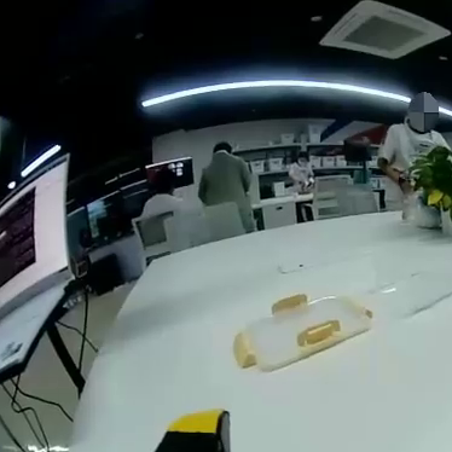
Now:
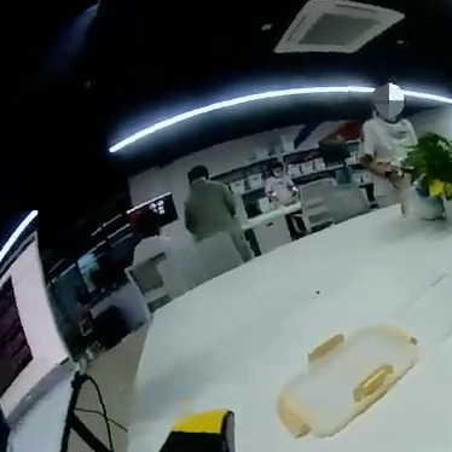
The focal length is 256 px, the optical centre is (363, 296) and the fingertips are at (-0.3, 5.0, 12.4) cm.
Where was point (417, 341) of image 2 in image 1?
[372, 314]
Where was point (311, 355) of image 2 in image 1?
[275, 306]
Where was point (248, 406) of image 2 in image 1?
[209, 339]
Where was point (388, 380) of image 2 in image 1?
[335, 336]
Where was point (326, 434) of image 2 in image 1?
[269, 369]
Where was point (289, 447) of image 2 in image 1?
[234, 374]
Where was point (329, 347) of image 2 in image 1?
[292, 303]
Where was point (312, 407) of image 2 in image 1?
[264, 346]
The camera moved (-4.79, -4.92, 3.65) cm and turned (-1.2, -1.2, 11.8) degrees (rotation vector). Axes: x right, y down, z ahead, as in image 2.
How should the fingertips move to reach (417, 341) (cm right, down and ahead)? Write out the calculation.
In image 1: (372, 314)
Lens distortion: small
Corrected for the turn = (372, 314) rotated by (1.2, 1.2, -11.8) degrees = (380, 306)
Disparity in x = 380 - 417 = -37 px
Pixels from centre = 380 - 363 = 17 px
Depth = (focal length × move right - pixels from centre × move ahead) / disparity = (256 × (-4.79) - 17 × 3.65) / (-37) = (-1226.24 - 62.05) / (-37) = -1288.29 / (-37) = 34.8 cm
Right of the camera ≈ 7.5 cm
Down from the camera ≈ 6.2 cm
Offset = (right, down, depth) - fingertips = (7.5, 6.2, 34.8) - (-0.3, 5.0, 12.4) = (7.8, 1.2, 22.4) cm
Would closing now pinch that exact spot? no
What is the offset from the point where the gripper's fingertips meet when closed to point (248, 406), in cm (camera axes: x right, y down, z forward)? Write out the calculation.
In image 1: (209, 339)
Lens distortion: too large to triangulate
Depth ≈ 30.9 cm
Right of the camera ≈ -16.2 cm
Down from the camera ≈ 15.4 cm
Offset = (right, down, depth) - fingertips = (-16.2, 15.4, 30.9) - (-0.3, 5.0, 12.4) = (-15.9, 10.4, 18.5) cm
Would closing now pinch that exact spot? no
